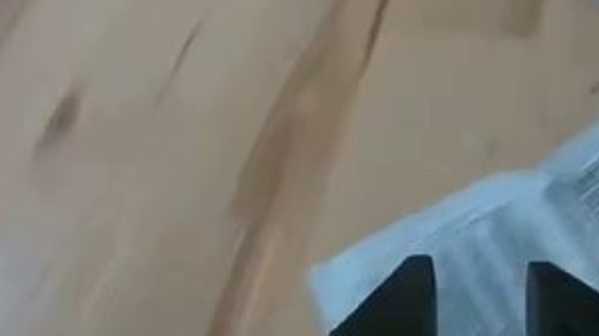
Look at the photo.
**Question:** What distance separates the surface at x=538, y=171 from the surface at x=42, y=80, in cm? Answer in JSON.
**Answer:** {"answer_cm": 14.6}

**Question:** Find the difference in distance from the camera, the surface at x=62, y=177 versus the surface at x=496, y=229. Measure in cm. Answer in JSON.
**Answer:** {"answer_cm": 4.7}

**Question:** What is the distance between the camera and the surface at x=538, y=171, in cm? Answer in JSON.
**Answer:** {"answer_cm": 14.4}

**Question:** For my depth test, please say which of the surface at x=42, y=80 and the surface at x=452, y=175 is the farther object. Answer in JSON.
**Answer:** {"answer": "surface at x=42, y=80"}

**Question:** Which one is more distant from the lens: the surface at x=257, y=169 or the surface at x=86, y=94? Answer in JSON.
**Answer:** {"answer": "surface at x=86, y=94"}

